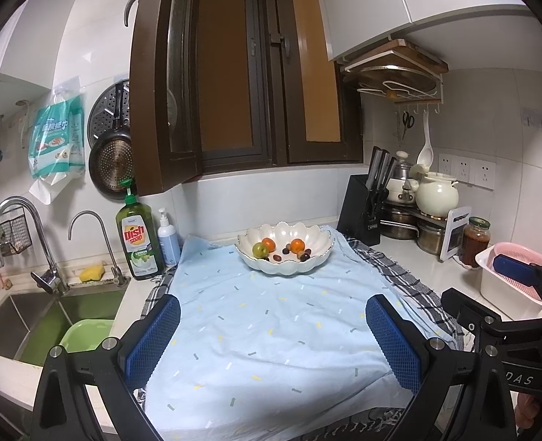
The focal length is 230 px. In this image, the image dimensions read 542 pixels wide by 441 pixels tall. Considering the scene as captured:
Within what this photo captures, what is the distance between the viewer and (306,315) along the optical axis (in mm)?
424

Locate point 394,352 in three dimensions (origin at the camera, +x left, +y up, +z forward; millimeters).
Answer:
(-53, -56, 74)

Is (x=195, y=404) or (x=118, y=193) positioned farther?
(x=118, y=193)

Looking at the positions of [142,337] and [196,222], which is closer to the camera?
[142,337]

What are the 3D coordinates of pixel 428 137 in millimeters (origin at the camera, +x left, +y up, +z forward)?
(-541, 296, 604)

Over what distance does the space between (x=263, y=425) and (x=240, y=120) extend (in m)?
0.89

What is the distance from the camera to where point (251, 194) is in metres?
0.74

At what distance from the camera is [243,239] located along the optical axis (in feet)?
2.26

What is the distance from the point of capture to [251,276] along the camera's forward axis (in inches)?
23.00

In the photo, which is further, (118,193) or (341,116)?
(341,116)

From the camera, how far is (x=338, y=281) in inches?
20.77

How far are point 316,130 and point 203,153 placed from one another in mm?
442

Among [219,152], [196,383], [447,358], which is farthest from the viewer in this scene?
[219,152]

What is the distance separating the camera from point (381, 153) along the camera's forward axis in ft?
1.85

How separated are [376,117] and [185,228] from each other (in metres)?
0.84

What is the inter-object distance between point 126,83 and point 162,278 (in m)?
0.61

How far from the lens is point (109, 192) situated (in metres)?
0.56

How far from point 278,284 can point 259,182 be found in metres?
0.35

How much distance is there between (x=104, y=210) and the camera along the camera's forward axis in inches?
23.43

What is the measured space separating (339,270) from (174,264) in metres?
0.49

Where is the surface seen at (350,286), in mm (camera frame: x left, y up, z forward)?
(-193, -157, 504)

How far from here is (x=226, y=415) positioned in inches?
8.66

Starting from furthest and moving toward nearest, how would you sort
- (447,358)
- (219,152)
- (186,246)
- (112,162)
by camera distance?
(219,152) → (186,246) → (112,162) → (447,358)
